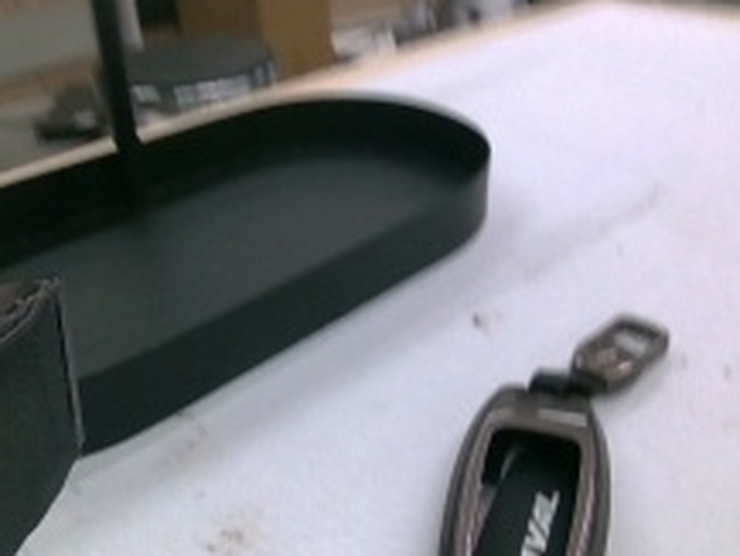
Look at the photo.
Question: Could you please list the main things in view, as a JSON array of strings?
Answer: ["tray", "key fob in a case with a metal clip", "tabletop", "dark round object in the background"]

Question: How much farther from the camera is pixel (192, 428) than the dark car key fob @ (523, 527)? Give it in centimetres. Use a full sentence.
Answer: The difference in camera distance, pixel (192, 428) minus the dark car key fob @ (523, 527), is 4.2 centimeters.

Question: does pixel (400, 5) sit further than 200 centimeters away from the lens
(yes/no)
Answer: Yes.

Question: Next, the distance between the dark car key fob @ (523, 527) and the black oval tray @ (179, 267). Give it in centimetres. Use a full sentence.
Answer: The distance of the dark car key fob @ (523, 527) from the black oval tray @ (179, 267) is about 19.5 centimeters.

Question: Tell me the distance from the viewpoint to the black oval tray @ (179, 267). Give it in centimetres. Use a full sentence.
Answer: In camera coordinates, the black oval tray @ (179, 267) has a depth of 32.8 centimeters.

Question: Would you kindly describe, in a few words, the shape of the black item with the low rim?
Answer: Elongated with a rounded end

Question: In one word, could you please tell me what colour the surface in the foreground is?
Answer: White

